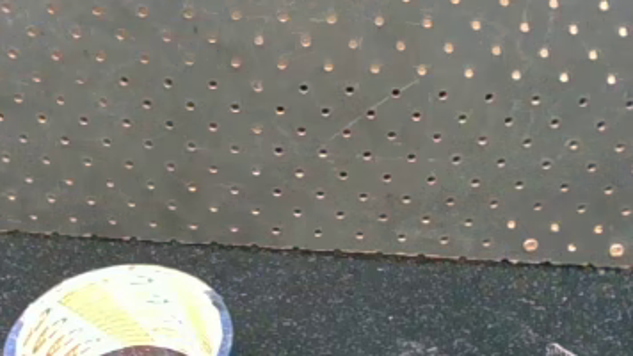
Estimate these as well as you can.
From the viewpoint of this photo, pixel (102, 273) is 10.2 in away.
From the lens, pixel (466, 209) is about 13.8 in away.
The picture puts pixel (256, 235) at a depth of 14.2 in.
Of pixel (422, 152) and pixel (109, 276), the one with the larger depth is pixel (422, 152).
Between pixel (102, 273) and pixel (536, 331), the distance is 8.9 in.
The estimated depth of pixel (612, 84) from the camera is 12.7 in.
Straight-line distance, pixel (612, 84) to pixel (422, 152): 4.1 in.
